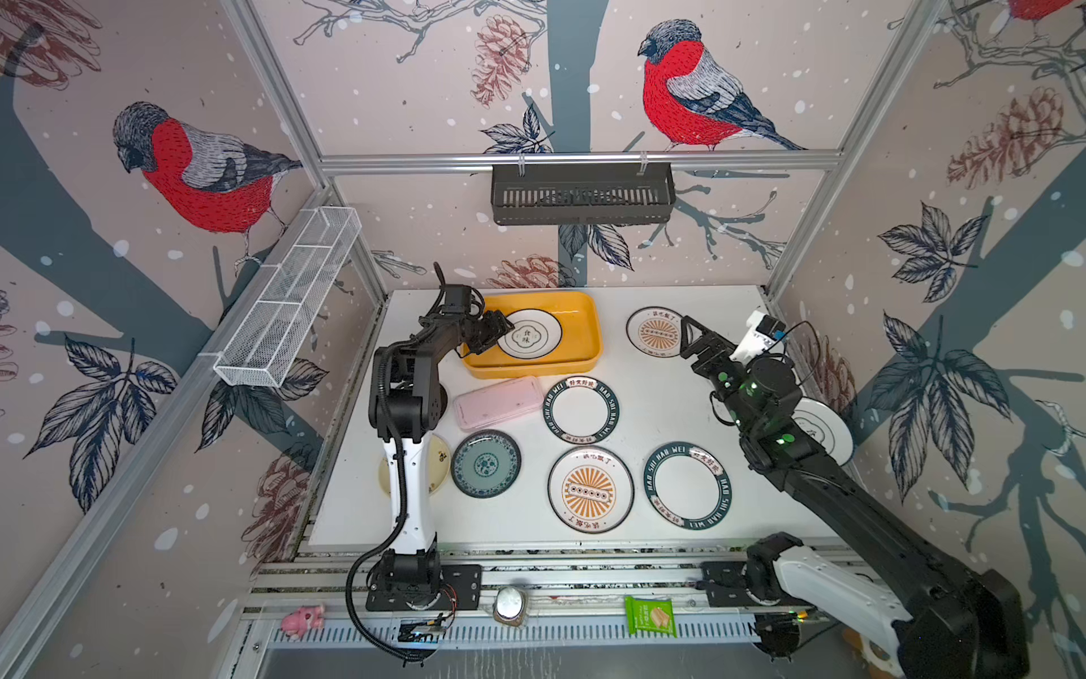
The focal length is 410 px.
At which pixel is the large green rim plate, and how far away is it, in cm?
(686, 484), 86.1 cm
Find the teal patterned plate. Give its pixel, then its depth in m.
(485, 463), 0.893 m
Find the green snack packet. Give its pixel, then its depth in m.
(653, 615), 0.703 m
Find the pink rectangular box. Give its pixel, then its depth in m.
(513, 398), 0.979 m
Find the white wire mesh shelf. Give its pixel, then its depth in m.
(260, 355), 0.703 m
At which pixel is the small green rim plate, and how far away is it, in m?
(579, 409), 0.974 m
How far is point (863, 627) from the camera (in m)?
0.50
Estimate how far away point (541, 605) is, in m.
0.73
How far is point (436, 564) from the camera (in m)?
0.68
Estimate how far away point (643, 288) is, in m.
1.25
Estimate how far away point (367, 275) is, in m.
1.18
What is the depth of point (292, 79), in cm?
81.9
